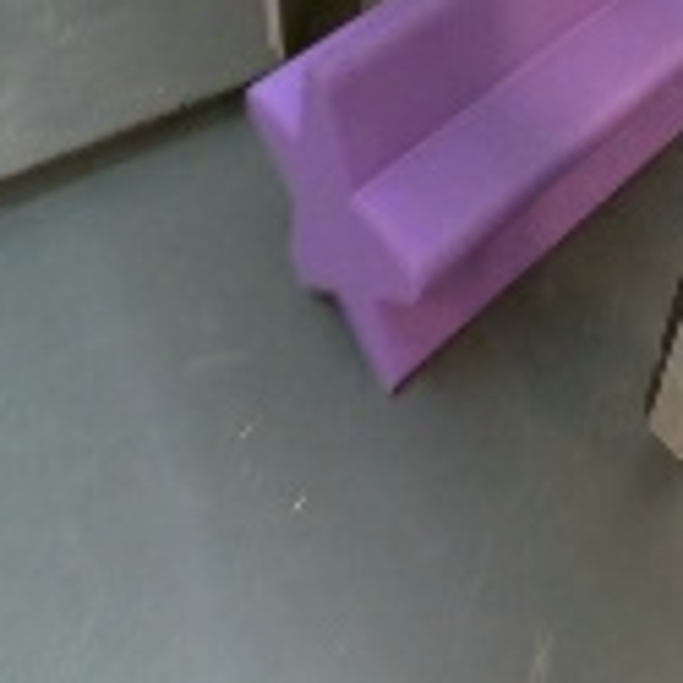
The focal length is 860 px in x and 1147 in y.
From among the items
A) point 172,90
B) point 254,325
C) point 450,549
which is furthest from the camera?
point 172,90

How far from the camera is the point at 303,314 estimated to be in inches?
6.02

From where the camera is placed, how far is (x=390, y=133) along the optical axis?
0.416 feet

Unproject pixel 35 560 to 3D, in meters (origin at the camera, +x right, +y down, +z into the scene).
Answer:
(-0.046, 0.025, 0.133)

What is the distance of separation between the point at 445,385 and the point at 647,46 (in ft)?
0.18

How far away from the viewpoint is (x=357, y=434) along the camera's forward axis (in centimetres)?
13.9

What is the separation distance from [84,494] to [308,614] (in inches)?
1.57

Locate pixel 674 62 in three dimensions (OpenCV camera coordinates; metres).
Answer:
(0.056, -0.035, 0.138)

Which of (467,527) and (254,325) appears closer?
(467,527)

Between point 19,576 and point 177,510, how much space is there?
2.4cm

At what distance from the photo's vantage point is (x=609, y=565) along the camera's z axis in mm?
123

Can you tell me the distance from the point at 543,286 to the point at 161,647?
0.08 m

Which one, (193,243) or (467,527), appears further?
(193,243)

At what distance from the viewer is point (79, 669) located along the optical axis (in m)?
0.12

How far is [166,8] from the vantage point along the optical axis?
0.562 ft

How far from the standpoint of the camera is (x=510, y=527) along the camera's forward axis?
12.8 cm

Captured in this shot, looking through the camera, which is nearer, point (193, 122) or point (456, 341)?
point (456, 341)

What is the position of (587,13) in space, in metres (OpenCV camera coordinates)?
(0.042, -0.042, 0.142)

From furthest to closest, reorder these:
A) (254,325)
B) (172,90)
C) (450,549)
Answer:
1. (172,90)
2. (254,325)
3. (450,549)

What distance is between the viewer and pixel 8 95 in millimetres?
166

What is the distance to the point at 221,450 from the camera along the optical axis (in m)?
0.14

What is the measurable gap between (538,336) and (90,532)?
0.251 ft
